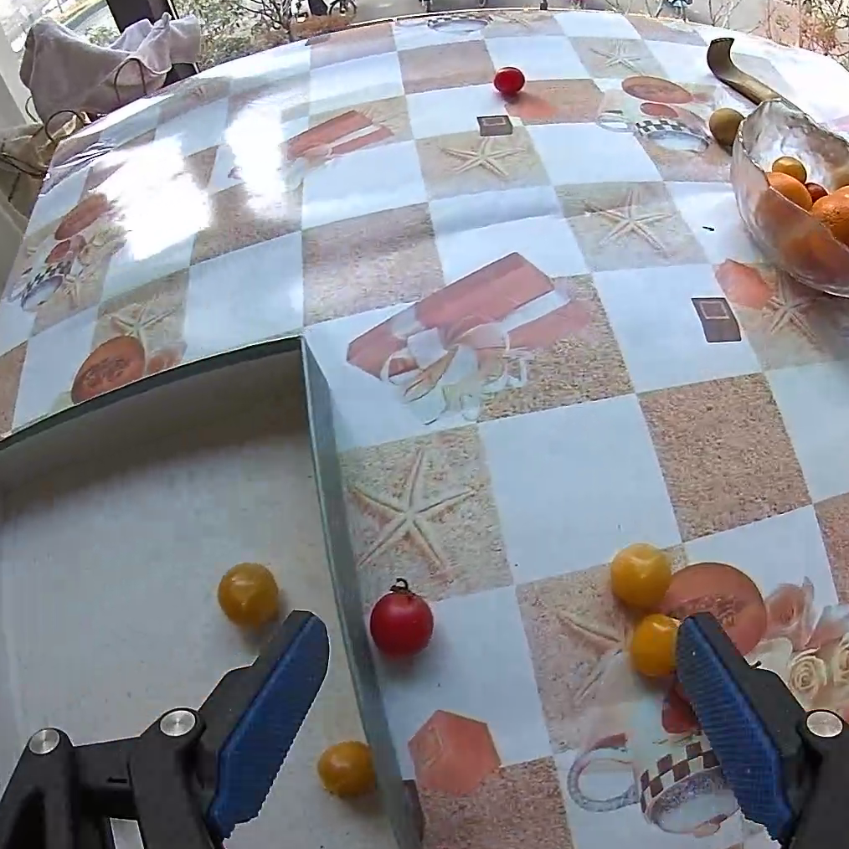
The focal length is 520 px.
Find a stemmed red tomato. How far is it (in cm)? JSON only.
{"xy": [402, 624], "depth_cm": 16.0}
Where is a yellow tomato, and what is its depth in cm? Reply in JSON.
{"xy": [653, 645], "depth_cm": 16.1}
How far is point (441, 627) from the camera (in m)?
0.18
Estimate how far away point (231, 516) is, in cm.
18.4
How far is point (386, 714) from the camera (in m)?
0.17
